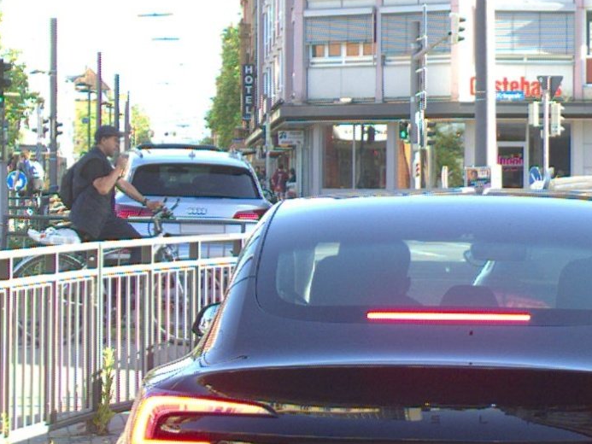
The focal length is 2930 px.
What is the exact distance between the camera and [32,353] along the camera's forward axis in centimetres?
1316

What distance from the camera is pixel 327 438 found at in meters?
6.89

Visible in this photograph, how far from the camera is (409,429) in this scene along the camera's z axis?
692 cm

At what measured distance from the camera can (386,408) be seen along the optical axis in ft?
22.7

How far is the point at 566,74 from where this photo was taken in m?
76.6

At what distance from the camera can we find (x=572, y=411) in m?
6.82

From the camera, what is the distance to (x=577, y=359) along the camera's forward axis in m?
6.86
